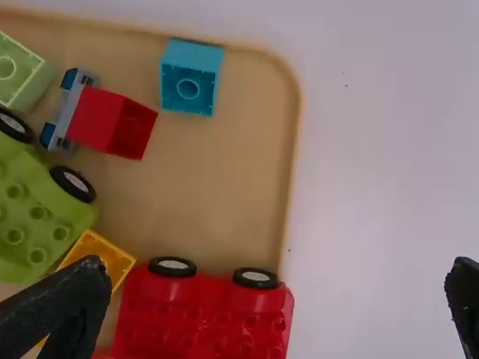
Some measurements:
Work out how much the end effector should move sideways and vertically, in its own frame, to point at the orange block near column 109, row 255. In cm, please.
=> left: 9.3, down: 6.8
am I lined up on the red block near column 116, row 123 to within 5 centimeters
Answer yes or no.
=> No
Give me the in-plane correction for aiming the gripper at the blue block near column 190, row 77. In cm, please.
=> left: 4.9, up: 2.0
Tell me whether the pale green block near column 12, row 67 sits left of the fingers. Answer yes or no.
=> Yes
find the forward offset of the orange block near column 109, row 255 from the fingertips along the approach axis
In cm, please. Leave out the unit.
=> 8.1
